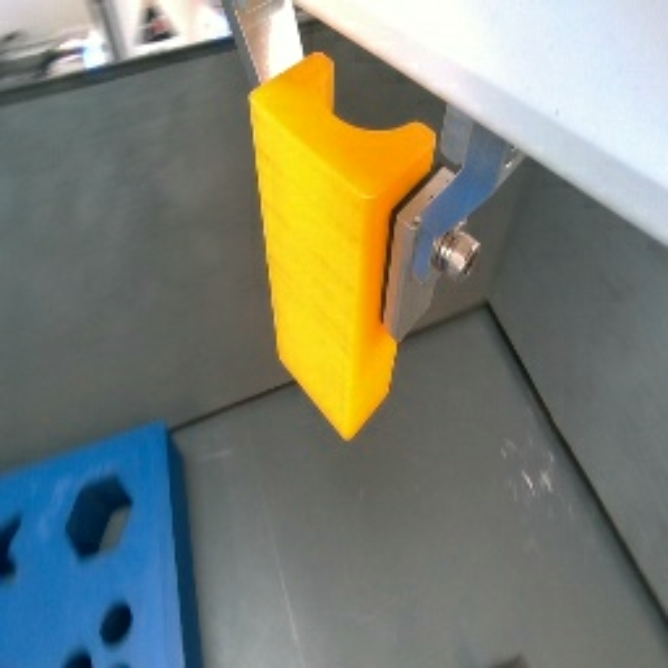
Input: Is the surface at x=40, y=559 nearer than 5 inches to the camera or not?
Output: No.
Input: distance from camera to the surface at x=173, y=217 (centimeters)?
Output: Around 31.5 centimeters.
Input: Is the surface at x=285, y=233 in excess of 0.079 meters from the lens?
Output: Yes.
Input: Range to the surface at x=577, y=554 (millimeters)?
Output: Around 313 millimeters.
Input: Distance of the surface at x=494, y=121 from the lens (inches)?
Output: Around 2.9 inches.
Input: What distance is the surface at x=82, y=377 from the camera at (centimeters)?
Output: Around 31.6 centimeters.
